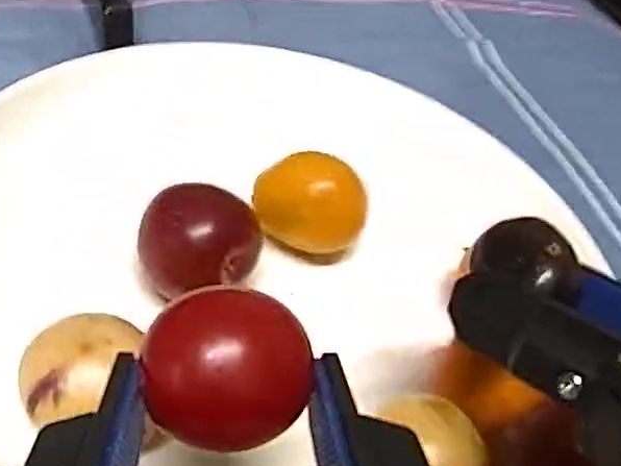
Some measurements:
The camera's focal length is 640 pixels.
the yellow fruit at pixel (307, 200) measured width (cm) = 4
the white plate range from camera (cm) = 22
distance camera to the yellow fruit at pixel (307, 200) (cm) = 22
